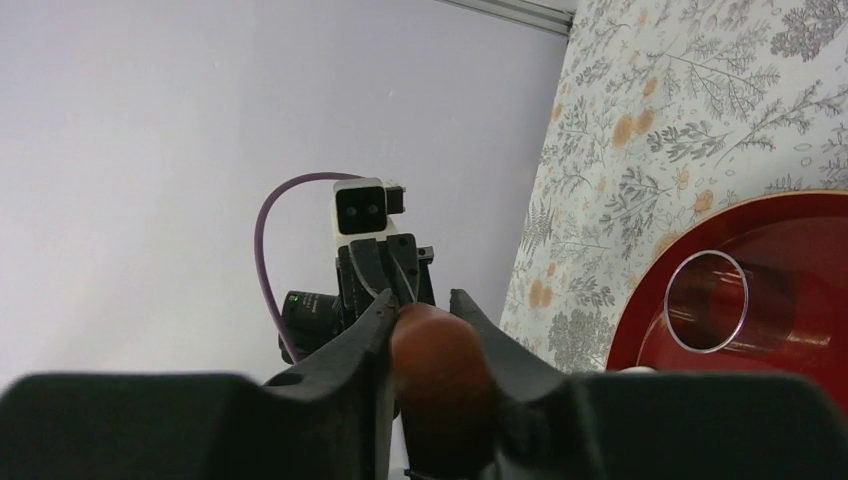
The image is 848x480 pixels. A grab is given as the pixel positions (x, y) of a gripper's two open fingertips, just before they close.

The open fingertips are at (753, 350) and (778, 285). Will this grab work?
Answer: No

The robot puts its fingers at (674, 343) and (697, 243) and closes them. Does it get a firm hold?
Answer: No

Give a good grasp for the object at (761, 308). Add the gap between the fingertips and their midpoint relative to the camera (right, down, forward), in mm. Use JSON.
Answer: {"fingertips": [[723, 371], [749, 242]], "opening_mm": 90, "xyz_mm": [211, 43, 293]}

